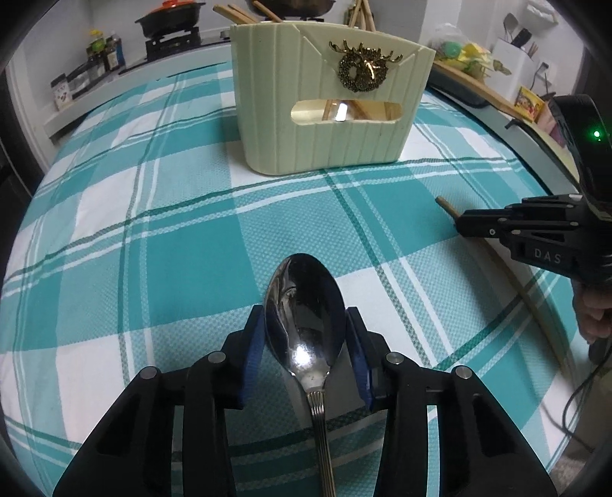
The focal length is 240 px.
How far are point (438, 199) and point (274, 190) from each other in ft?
0.48

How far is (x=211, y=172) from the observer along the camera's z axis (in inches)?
7.36

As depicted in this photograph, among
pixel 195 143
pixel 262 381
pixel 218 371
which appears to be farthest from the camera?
pixel 195 143

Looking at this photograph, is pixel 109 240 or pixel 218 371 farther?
pixel 109 240

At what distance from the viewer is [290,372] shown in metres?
0.10

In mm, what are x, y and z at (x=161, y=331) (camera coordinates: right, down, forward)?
(-83, 45, 114)

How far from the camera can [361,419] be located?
0.319 feet

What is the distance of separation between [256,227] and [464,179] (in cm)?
23.3

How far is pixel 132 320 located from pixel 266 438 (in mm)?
104

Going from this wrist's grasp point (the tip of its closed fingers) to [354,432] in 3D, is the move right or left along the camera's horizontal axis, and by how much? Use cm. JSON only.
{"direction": "right", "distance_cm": 2.6}

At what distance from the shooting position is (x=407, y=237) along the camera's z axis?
0.16 metres

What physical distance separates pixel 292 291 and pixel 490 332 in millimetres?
145

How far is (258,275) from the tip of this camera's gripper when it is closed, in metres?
0.04

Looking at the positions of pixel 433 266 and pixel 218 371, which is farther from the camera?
pixel 433 266

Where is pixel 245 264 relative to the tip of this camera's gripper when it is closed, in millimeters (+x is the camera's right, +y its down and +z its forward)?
(-36, -28, 12)

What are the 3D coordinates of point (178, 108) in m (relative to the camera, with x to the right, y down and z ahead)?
(-0.189, -0.217, 0.269)

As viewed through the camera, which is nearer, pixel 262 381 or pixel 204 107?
pixel 262 381

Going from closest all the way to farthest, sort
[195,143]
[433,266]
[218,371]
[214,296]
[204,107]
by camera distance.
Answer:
[218,371]
[214,296]
[433,266]
[195,143]
[204,107]

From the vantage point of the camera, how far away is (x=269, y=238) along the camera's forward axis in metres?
0.15

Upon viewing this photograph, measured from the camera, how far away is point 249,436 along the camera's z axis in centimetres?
9.0

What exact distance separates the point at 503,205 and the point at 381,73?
0.688 feet

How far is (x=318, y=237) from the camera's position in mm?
156

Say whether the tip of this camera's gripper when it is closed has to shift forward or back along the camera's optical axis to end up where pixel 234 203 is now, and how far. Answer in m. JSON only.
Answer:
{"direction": "forward", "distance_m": 0.038}

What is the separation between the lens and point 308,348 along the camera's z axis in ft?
0.33

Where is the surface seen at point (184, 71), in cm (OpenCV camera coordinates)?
(-29.0, -44.3, 39.2)

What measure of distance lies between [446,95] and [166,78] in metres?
0.67

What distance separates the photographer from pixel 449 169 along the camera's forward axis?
0.723 ft
